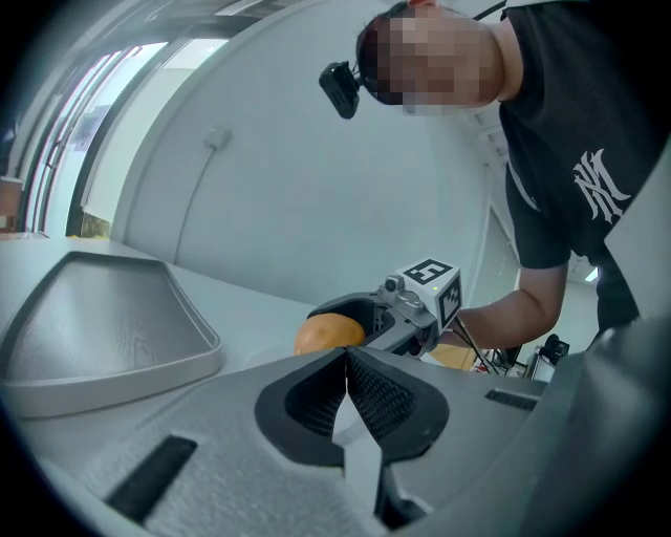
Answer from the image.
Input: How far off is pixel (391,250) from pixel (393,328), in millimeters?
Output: About 712 millimeters.
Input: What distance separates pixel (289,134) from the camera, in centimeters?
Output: 55 centimeters from the camera.
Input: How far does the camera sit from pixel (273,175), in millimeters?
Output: Somewhere near 553 millimeters.
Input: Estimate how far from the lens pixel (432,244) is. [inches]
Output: I'd say 38 inches.
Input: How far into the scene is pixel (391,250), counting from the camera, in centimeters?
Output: Estimated at 83 centimeters.
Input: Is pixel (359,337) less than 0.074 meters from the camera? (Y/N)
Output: N.
